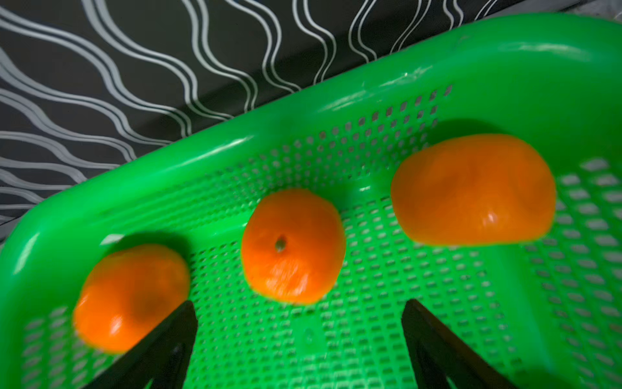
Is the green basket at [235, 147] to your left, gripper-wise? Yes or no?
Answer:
yes
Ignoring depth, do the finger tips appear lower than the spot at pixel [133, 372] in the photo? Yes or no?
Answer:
No.
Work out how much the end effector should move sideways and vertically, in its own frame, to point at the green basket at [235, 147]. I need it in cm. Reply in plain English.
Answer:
Aligning the claw with the green basket at [235, 147] in the gripper's frame takes 3.6 centimetres to the left and 5.6 centimetres up.
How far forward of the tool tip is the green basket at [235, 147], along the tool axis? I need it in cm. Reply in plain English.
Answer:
The approach-axis offset between the TCP and the green basket at [235, 147] is 4.8 centimetres.
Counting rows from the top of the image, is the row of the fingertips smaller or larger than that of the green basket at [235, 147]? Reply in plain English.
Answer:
The row number is larger for the fingertips.
